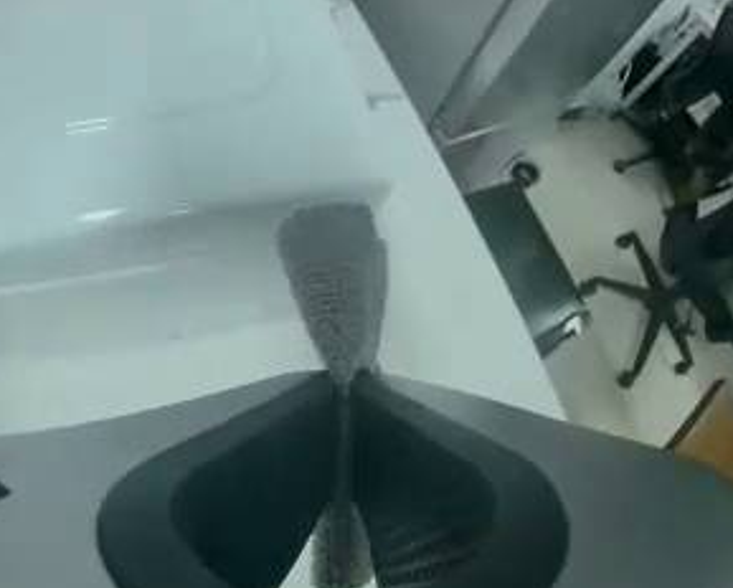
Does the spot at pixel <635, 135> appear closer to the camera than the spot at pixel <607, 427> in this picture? No.
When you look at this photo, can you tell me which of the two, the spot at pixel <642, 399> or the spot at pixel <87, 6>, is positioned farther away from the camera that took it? spot at pixel <642, 399>
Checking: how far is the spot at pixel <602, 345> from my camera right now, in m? 1.89
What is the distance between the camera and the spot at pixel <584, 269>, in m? 2.01
